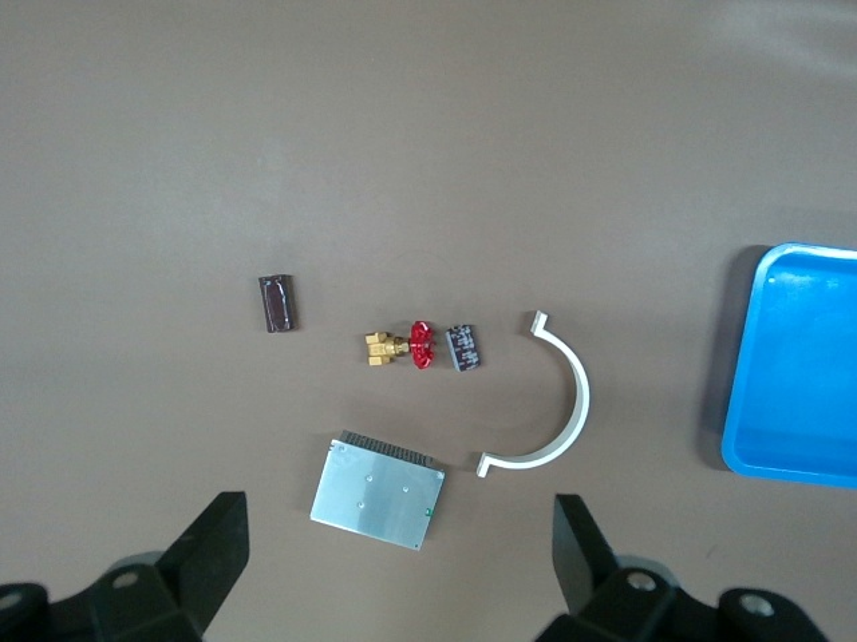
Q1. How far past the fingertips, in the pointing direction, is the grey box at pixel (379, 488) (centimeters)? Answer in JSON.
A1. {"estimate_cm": 39.7}

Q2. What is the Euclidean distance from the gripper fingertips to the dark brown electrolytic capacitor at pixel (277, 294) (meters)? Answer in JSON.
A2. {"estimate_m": 0.444}

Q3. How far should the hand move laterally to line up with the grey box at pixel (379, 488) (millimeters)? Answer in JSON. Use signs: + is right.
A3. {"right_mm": -49}

